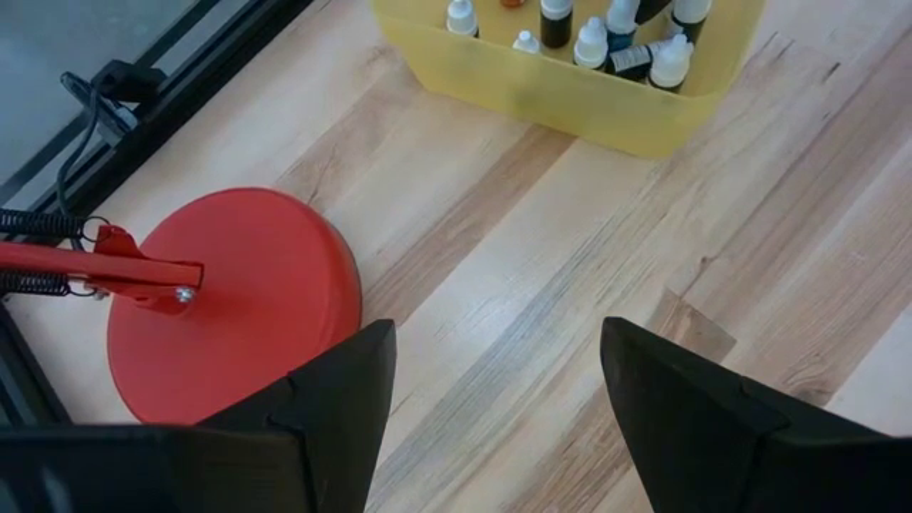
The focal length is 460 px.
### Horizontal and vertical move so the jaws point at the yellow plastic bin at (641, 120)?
I'd say 78 mm to the right and 43 mm up.

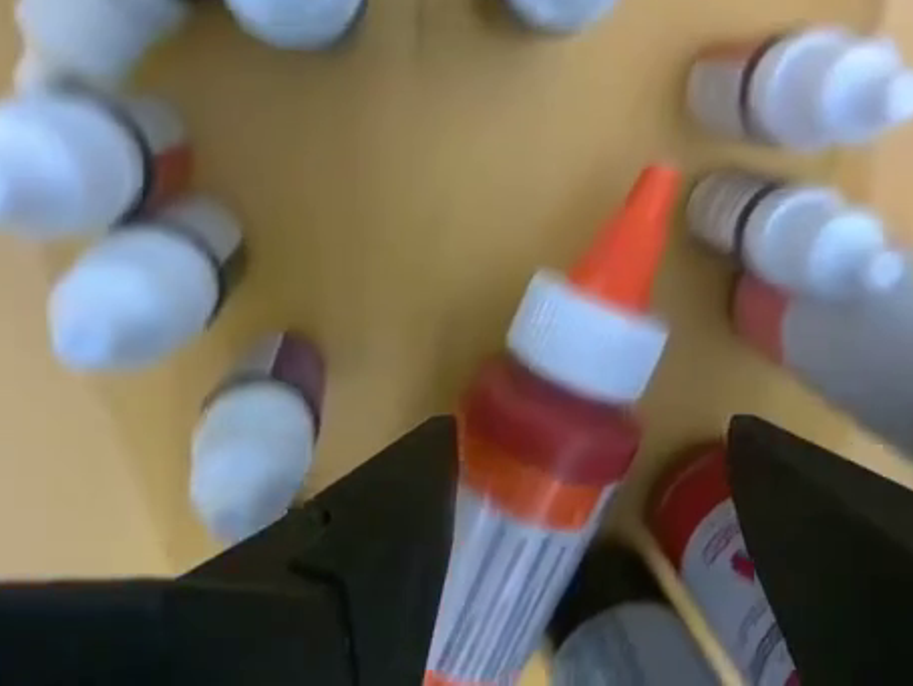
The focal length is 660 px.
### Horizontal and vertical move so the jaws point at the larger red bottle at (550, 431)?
I'd say 7 mm to the left and 1 mm up.

